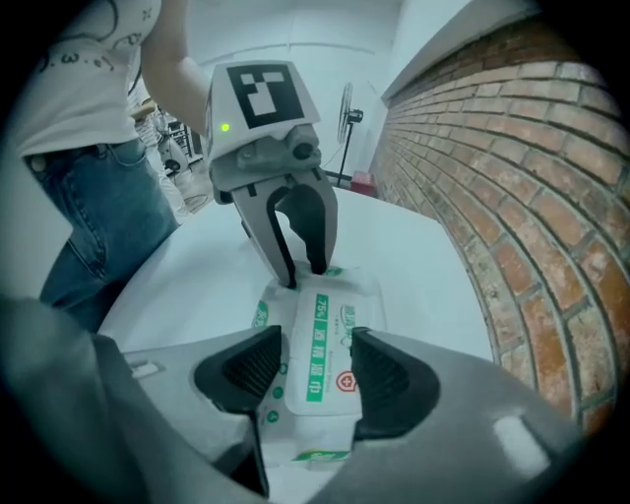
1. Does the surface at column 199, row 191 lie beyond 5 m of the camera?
no
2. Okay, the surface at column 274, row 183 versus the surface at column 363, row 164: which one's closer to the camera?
surface at column 274, row 183
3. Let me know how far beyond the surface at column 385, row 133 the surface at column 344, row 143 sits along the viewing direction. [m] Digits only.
0.5
